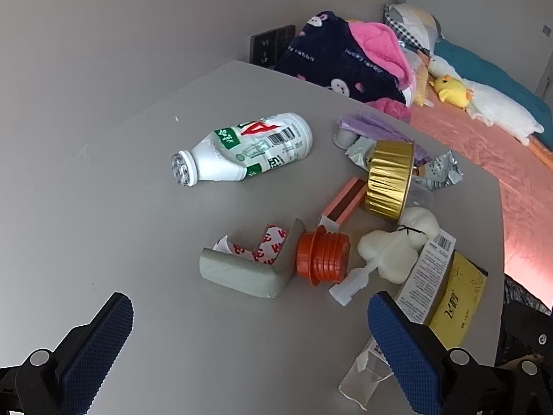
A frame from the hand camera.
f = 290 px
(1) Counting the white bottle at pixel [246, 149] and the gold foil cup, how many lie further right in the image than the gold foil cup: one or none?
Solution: none
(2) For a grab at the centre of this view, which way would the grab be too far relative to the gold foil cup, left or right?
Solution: left
